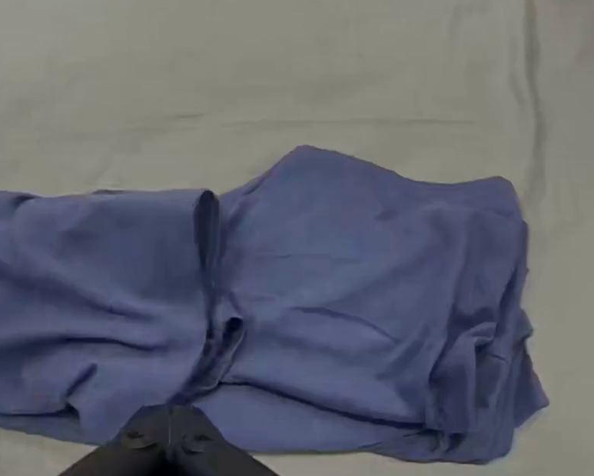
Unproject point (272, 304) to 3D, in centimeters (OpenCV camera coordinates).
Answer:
(-1.3, 3.7, 24.8)

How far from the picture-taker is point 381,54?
1.296ft

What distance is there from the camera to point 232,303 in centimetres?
25.0

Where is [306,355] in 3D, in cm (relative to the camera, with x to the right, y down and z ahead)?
(0.7, 6.4, 23.7)

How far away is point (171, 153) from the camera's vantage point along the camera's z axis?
0.336m

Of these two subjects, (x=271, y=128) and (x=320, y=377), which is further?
(x=271, y=128)

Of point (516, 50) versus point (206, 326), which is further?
point (516, 50)

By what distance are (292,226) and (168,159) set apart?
12.4 centimetres

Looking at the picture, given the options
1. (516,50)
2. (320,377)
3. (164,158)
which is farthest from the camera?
(516,50)

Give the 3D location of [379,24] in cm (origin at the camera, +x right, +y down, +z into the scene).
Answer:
(9.6, -21.6, 42.2)

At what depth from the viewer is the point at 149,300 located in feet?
0.777

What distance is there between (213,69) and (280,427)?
316 millimetres

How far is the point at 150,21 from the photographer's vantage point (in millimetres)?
442

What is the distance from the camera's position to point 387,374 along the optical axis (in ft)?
0.755

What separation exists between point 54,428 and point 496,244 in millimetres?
294

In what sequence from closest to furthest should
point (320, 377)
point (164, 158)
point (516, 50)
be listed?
point (320, 377) → point (164, 158) → point (516, 50)

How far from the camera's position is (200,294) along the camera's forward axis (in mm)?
240

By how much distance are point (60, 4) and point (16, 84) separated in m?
0.180

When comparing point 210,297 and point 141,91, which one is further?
point 141,91

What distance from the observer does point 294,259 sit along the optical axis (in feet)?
0.874

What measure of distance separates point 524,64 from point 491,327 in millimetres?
293

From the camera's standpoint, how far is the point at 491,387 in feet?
0.741

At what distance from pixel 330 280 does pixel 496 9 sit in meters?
0.403
